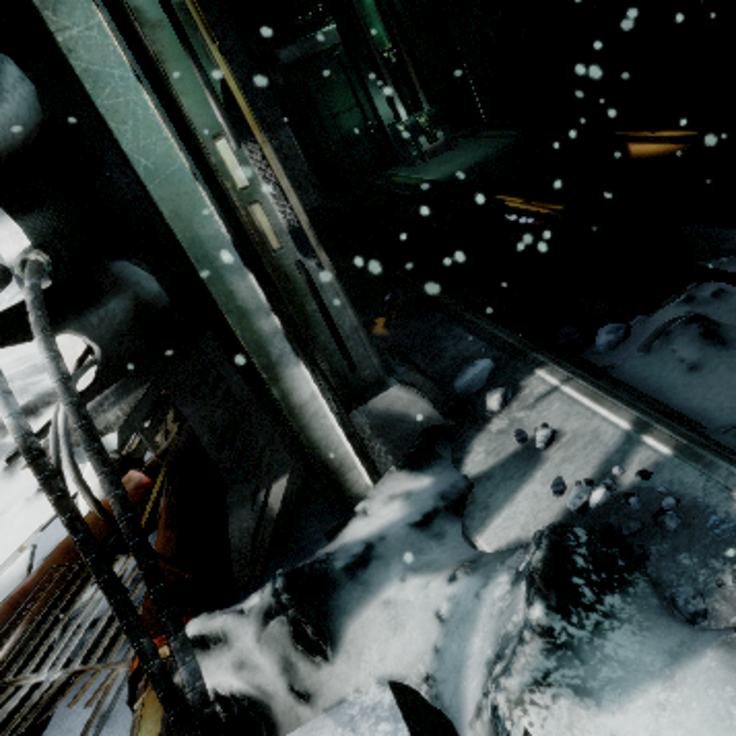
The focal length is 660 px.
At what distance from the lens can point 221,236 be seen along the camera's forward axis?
2.24m

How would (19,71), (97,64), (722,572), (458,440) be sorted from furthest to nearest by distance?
1. (458,440)
2. (19,71)
3. (97,64)
4. (722,572)

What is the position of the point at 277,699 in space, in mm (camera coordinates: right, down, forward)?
(-227, 926, 2041)

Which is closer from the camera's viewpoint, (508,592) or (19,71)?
(508,592)

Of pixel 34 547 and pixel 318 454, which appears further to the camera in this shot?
pixel 34 547

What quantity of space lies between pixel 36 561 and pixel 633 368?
347cm

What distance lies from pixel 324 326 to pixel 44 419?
4902 millimetres

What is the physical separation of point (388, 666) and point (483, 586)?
35cm

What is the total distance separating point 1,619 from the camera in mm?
3445

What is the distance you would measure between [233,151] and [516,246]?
386 cm

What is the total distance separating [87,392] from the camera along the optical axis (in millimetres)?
2195

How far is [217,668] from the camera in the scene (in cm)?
209

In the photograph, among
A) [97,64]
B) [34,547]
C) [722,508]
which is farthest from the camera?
[34,547]

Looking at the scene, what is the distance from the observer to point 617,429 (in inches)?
92.6

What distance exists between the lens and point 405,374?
2.72 m

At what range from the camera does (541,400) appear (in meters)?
2.73

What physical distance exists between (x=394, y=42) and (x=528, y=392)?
9114 mm

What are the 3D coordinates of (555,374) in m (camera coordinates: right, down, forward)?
(0.85, 0.02, 2.85)

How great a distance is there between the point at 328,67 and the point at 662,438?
988 centimetres

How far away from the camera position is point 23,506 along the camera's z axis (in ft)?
16.5

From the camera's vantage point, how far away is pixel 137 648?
1.77 metres

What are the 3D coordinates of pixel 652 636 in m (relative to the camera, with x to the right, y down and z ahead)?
(0.72, 0.66, 1.61)

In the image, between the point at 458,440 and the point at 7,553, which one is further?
the point at 7,553
